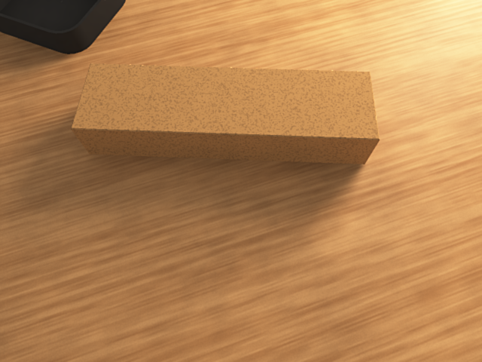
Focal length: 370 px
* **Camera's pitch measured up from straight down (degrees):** 26
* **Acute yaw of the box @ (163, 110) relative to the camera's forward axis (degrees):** 86
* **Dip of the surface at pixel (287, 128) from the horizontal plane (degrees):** 0
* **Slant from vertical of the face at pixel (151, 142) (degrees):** 0
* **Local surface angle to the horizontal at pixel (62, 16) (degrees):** 0
